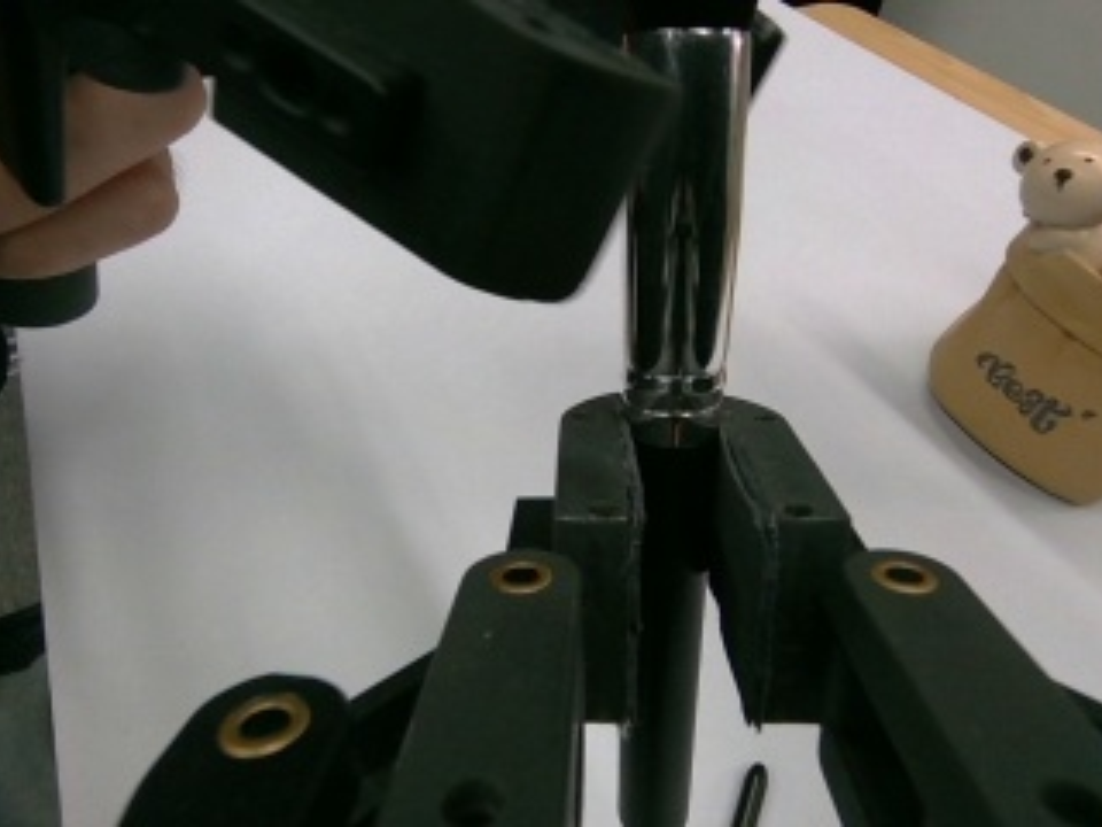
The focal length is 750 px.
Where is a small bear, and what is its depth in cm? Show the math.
Location: (1076, 184)
Edge pixels: (1083, 140), (1096, 267)
Size in pixels = sqrt((1096 - 1083)^2 + (267 - 140)^2) = 128 px
True size ≈ 3.5 cm
Depth = focal length * true size / size in pixels = 750 * 3.5 / 128 = 20.5 cm
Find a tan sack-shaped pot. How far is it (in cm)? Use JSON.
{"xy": [1096, 360], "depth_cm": 21.5}
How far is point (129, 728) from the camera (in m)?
0.187
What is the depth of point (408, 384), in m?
0.273
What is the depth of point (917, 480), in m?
0.254
